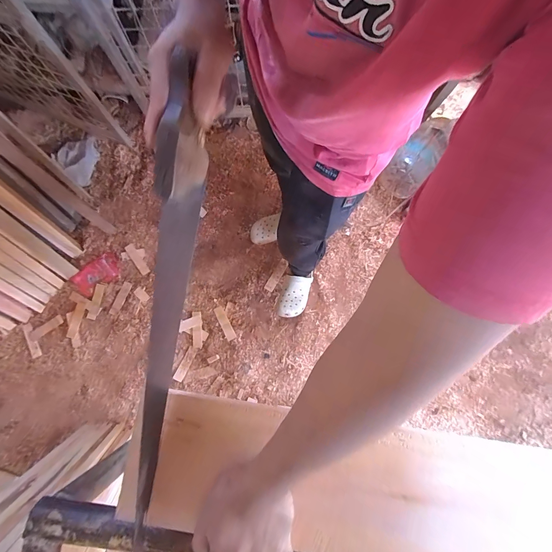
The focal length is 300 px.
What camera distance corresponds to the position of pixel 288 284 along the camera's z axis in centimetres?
115.4

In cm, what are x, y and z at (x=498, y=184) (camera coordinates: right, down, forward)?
(10.3, -4.3, 13.7)

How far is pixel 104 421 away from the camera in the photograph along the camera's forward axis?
3.750ft

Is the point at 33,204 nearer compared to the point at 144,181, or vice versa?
the point at 33,204

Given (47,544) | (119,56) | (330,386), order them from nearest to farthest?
1. (330,386)
2. (47,544)
3. (119,56)

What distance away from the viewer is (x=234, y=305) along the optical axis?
124.6cm

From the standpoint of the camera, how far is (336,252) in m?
1.274

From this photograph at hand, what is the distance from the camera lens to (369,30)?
0.188 metres

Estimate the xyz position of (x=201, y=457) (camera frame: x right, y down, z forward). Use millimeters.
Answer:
(-92, 225, 365)

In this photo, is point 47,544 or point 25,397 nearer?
point 47,544

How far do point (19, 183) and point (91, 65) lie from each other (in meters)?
0.555

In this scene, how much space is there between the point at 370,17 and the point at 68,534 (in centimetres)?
66.5

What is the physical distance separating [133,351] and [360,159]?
111.5cm

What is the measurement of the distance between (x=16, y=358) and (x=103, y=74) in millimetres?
1208

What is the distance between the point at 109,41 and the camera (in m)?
0.939

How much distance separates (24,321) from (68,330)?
7.90 inches

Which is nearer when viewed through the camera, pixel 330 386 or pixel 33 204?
pixel 330 386

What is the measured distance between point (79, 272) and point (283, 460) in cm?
127.5

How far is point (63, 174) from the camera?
120.7cm

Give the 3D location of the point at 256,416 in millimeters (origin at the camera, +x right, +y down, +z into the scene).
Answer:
(-25, 177, 372)

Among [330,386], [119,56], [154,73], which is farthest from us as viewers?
[119,56]

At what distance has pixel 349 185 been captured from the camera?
1.850ft

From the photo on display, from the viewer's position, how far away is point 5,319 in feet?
3.817
